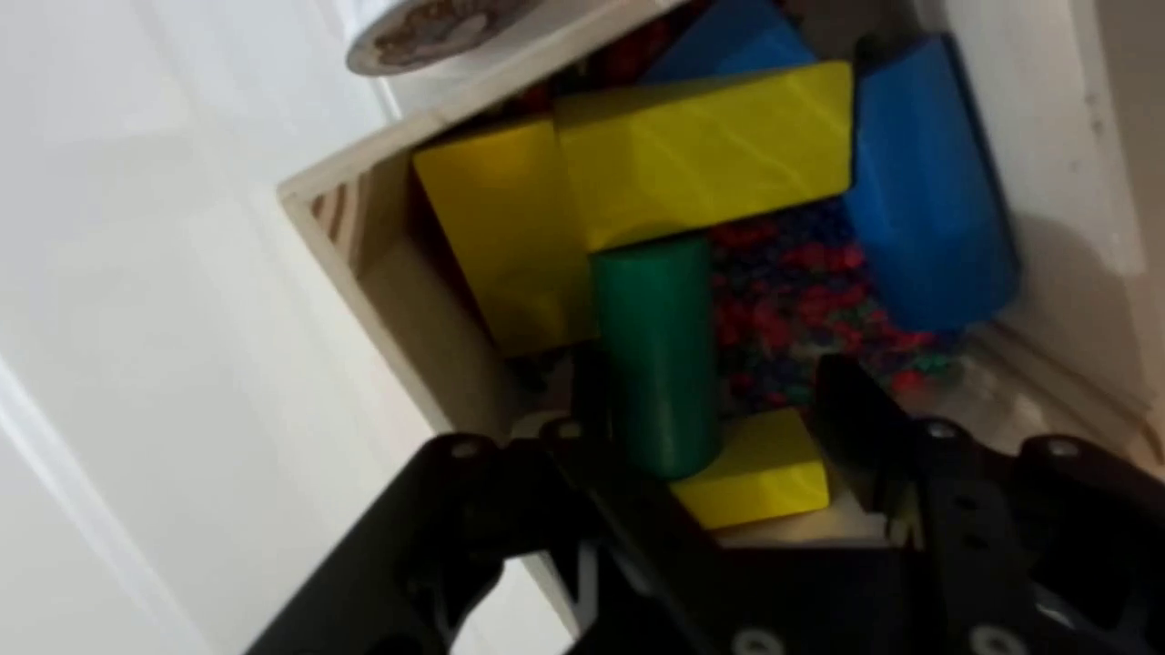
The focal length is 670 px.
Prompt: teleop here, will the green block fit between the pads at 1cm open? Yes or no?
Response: no

